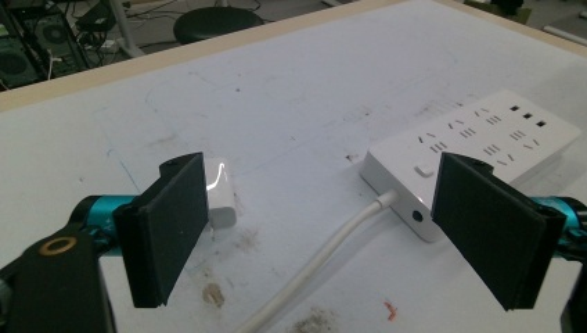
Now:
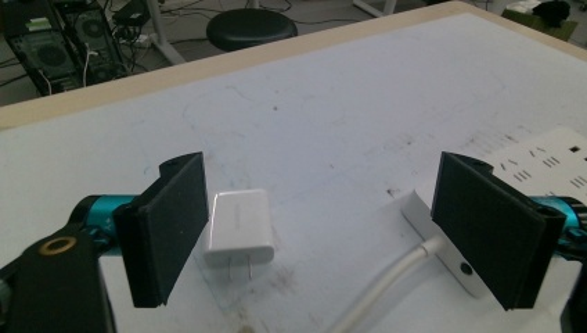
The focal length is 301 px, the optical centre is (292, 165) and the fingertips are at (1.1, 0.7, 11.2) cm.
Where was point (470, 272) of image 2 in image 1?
[421, 219]
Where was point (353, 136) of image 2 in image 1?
[314, 111]
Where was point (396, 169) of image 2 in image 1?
[355, 138]
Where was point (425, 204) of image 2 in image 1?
[382, 166]
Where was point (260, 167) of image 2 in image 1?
[224, 143]
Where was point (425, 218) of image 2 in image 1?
[382, 177]
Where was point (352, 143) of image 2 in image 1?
[312, 117]
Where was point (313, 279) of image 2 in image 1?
[276, 238]
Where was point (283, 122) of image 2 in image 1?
[245, 102]
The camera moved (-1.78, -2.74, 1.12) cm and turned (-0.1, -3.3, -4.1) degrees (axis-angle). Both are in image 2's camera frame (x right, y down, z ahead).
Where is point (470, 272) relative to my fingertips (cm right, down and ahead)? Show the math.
Same point in image 1: (421, 219)
Lens distortion: small
Corrected for the turn = (421, 219) rotated by (0.1, 3.3, 4.1) degrees = (438, 230)
Parallax in y = 230 − 272 = -42 px
Pixels from centre = 230 − 165 = 65 px
Depth = (focal length × move down − pixels from centre × move ahead) ÷ parallax = (301 × (-2.74) − 65 × 1.12) ÷ (-42) = (-824.74 − 72.8) ÷ (-42) = -897.54 ÷ (-42) = 21.4 cm
Right of the camera ≈ 12.8 cm
Down from the camera ≈ 7.7 cm
Offset = (right, down, depth) − fingertips = (12.8, 7.7, 21.4) − (1.1, 0.7, 11.2) = (11.7, 7.0, 10.2) cm
Between the fingers? no
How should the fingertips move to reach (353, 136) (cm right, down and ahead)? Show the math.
Same point in image 1: (314, 111)
Lens distortion: small
Corrected for the turn = (314, 111) rotated by (0.1, 3.3, 4.1) degrees = (335, 112)
Parallax in y = 112 − 136 = -24 px
Pixels from centre = 112 − 165 = -53 px
Depth = (focal length × move down − pixels from centre × move ahead) ÷ parallax = (301 × (-2.74) − (-53) × 1.12) ÷ (-24) = (-824.74 − (-59.36)) ÷ (-24) = -765.38 ÷ (-24) = 31.9 cm
Right of the camera = (x − centre x) × depth ÷ focal length = (353 − 292) × 31.9 ÷ 301 = 6.5 cm
Down from the camera = (y − centre y) × depth ÷ focal length = (136 − 165) × 31.9 ÷ 301 = -3.1 cm
Offset = (right, down, depth) − fingertips = (6.5, -3.1, 31.9) − (1.1, 0.7, 11.2) = (5.4, -3.8, 20.7) cm
Between the fingers? no
